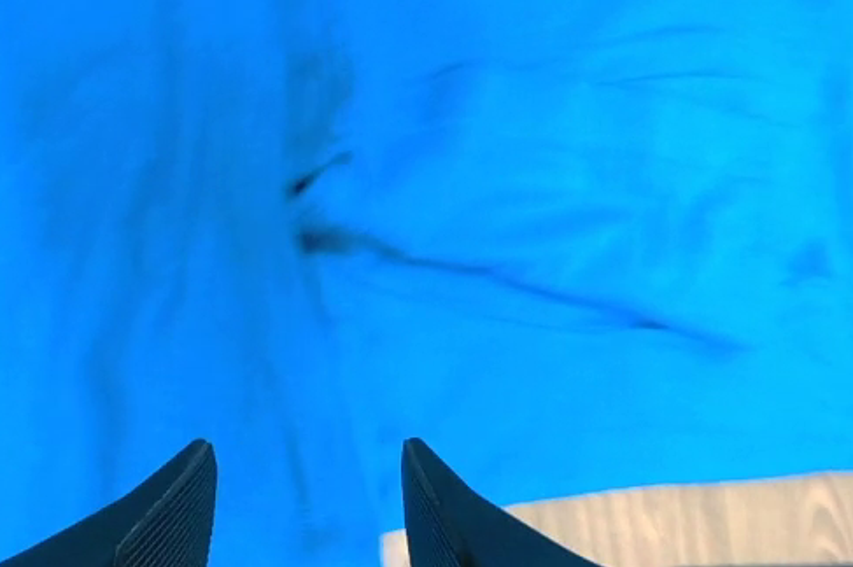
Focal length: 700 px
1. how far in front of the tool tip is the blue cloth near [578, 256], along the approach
10.3 centimetres
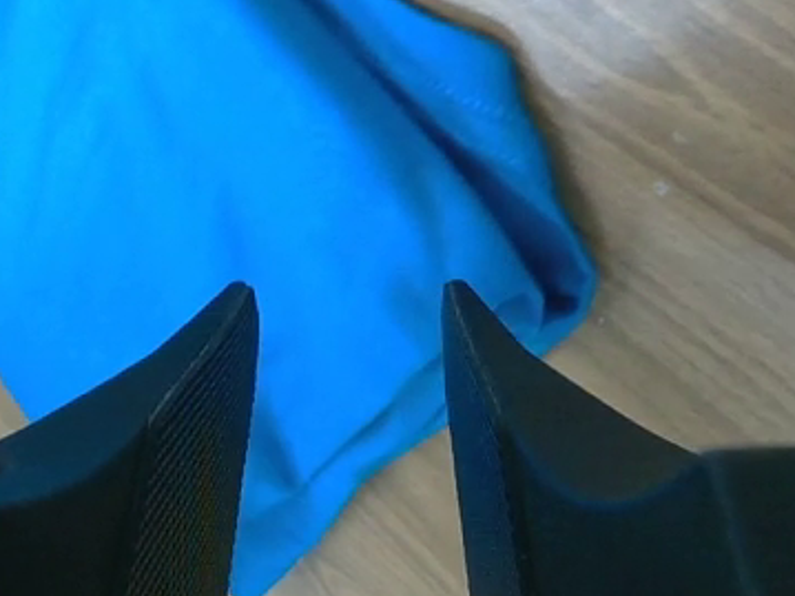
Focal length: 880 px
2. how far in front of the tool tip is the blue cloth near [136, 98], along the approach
8.5 centimetres
